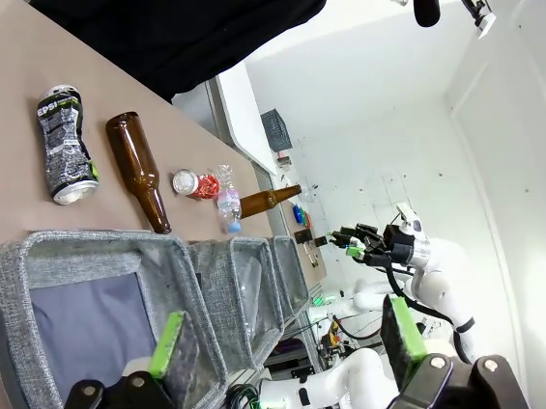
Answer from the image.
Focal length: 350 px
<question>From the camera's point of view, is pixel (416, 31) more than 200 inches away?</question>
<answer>No</answer>
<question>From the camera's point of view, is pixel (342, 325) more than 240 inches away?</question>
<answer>No</answer>
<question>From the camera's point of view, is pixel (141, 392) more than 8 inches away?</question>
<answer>No</answer>
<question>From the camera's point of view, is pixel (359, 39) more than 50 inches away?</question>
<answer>Yes</answer>
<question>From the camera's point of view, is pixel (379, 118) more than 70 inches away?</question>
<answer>Yes</answer>
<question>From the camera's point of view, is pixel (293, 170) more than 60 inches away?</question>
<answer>Yes</answer>
